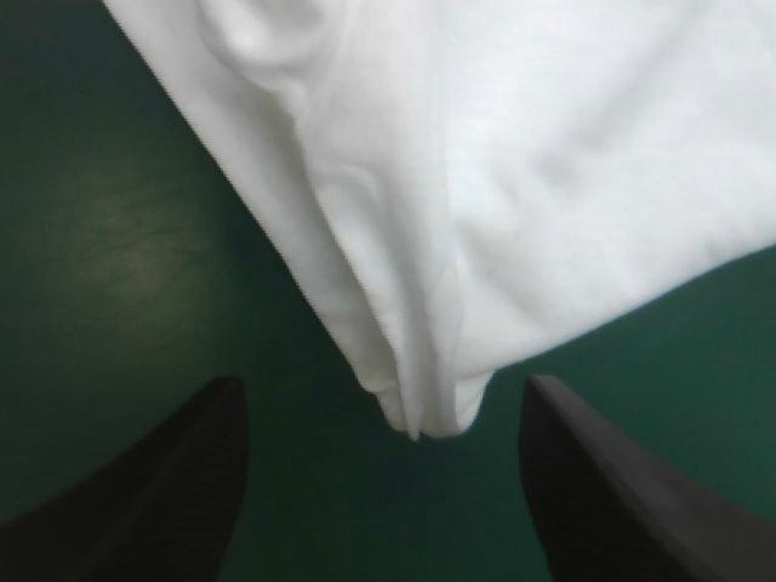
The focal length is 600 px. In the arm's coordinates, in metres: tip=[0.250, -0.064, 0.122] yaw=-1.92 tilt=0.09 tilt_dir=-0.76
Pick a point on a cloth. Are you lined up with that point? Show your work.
Cloth: pixel (478, 178)
Where the gripper would land: (385, 367)
Offset right in the picture ≈ 0.021 m
Offset up in the picture ≈ 0.044 m
Picture right, in the arm's axes = (cos(yaw), sin(yaw)) = (cos(-1.92), sin(-1.92)) = (-0.342, -0.940)
Picture up, in the arm's axes = (-sin(yaw), cos(yaw)) = (0.940, -0.342)
Move = offset right × picture right + offset up × picture up = 0.021 × (-0.342, -0.940) + 0.044 × (0.940, -0.342) = (0.034, -0.035) m
Goal = tip + move = (0.250, -0.064) + (0.034, -0.035) = (0.284, -0.099) m
Distance to move = √(0.034² + (-0.035)²) = 0.049 m
Lined up (within 0.02 m)? 0.049 ≥ 0.02, so no
